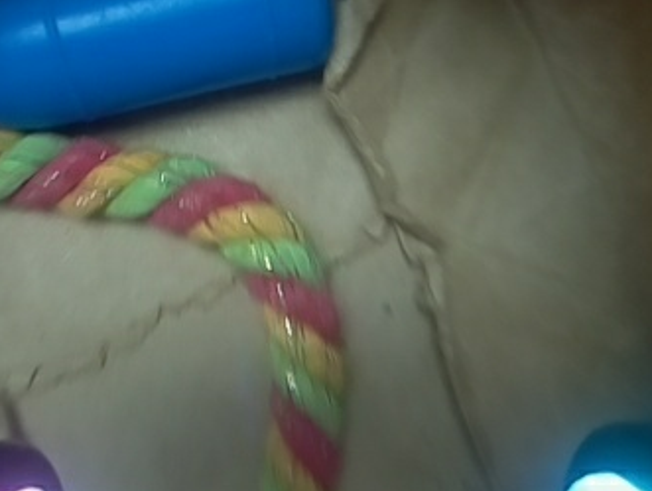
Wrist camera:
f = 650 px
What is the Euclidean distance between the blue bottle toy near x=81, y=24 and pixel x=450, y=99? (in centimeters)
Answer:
about 8.8 centimetres
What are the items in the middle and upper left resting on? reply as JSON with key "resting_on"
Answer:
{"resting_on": "creased beige surface"}
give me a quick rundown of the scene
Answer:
A shiny twisted piece in pink, green and yellow-orange curves from the left edge down to the bottom. A smooth blue rounded object is cut off at the top left, and both are on a creased beige surface. Parts of what look like gripper tips show in the two bottom corners, purplish on the left and dark with a bright cyan glow on the right.
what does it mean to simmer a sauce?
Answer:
cook it gently just below boiling
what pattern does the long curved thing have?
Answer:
twisted diagonal stripes
